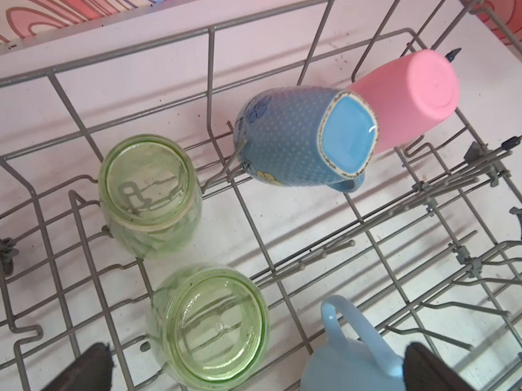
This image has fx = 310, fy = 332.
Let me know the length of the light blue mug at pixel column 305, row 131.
116mm
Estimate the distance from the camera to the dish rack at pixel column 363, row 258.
347mm
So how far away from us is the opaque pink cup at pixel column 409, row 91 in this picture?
255mm
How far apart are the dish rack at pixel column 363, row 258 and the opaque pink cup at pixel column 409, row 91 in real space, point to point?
175mm
